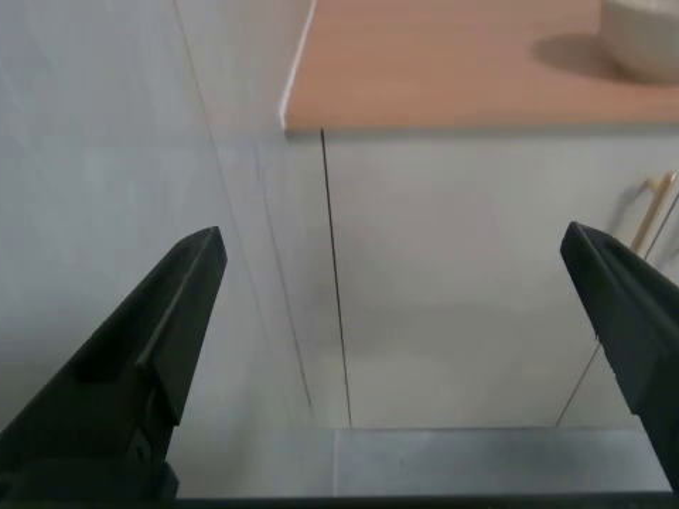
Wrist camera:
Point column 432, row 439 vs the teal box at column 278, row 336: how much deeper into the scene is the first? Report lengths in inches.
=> teal box not found
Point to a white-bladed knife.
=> no white-bladed knife in view
Has the cabinet doors at column 478, row 283 got more than 11 in of space between it and the camera?
=> yes
